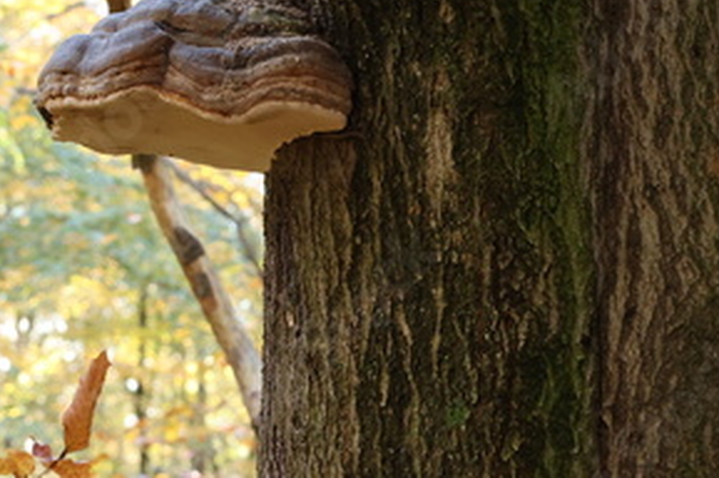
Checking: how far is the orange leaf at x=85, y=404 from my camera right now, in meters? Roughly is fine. About 1.10 m.
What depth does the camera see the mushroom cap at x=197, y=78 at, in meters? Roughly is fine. About 1.04 m.
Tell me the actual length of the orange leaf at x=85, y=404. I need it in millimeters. Roughly 74 mm.
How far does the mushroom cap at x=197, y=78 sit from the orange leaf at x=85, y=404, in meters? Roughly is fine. About 0.25 m.
